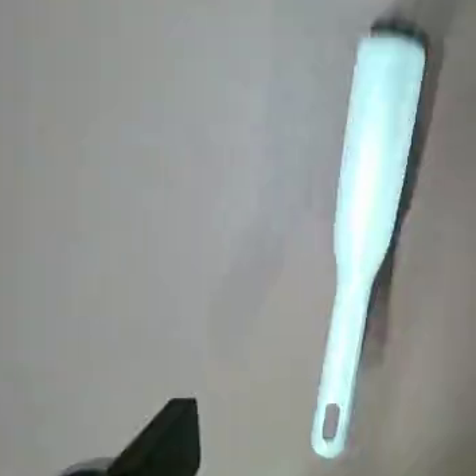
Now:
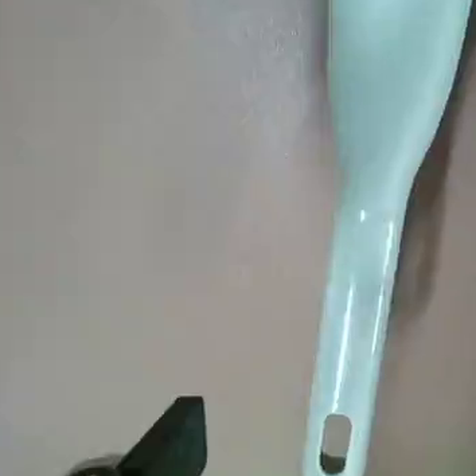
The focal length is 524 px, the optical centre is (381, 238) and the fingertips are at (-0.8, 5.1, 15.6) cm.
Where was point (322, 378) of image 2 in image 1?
[325, 375]
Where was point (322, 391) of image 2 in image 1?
[325, 385]
